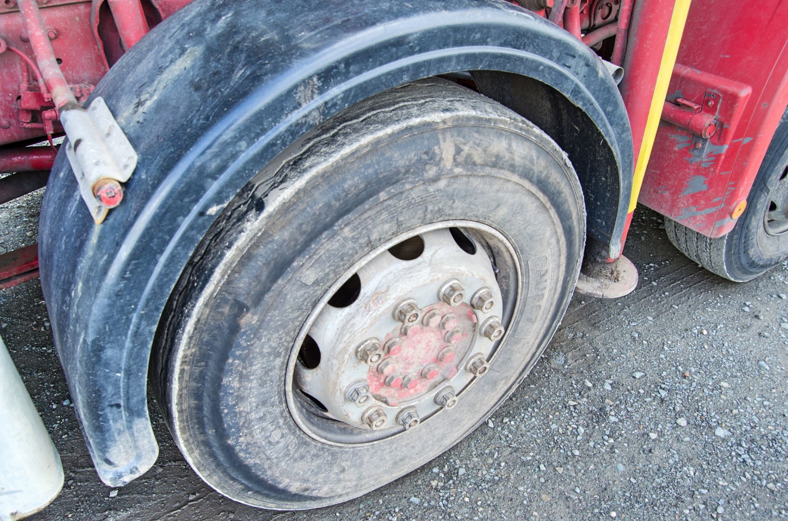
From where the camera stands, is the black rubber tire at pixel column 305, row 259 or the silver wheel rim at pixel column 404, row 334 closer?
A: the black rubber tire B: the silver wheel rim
A: the black rubber tire
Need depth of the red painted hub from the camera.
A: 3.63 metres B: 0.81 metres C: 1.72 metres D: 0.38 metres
C: 1.72 metres
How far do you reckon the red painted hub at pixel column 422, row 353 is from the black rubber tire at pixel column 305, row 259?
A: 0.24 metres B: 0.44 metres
B: 0.44 metres
